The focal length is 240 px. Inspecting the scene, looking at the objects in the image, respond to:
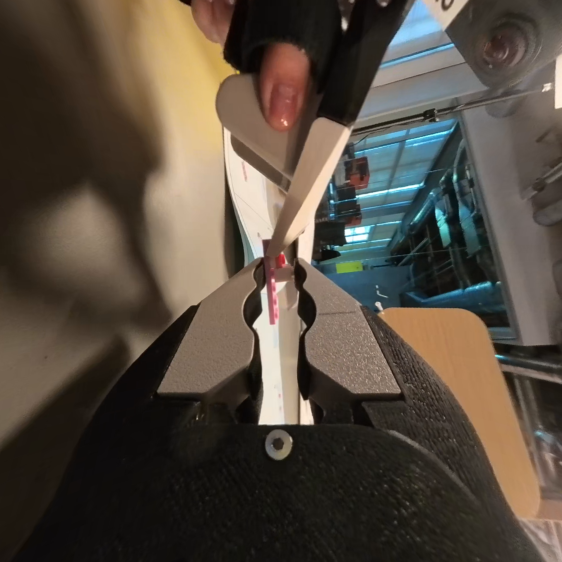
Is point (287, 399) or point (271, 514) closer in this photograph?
point (271, 514)

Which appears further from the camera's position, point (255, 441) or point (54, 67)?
point (54, 67)

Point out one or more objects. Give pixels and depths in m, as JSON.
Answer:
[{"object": "pink plate", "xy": [272, 291], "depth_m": 0.132}]

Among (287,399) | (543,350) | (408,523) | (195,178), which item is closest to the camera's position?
(408,523)

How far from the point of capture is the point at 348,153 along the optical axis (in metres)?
3.58

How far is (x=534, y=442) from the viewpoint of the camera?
7.754ft

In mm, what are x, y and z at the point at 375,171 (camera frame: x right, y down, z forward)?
(1922, -2224, 4772)

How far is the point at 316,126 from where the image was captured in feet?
0.31

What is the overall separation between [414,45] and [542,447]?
14.562ft

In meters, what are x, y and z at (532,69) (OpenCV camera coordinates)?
(0.125, -0.105, 0.117)

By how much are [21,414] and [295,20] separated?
0.488 feet

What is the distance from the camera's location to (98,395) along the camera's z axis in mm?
84

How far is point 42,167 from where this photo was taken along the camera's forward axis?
0.07 meters

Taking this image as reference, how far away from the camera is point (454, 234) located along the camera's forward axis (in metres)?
3.95

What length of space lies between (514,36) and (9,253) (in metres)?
0.22

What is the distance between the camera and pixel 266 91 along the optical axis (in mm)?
95

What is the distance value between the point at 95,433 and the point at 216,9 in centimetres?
16.5

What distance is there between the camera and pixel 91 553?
0.04 m
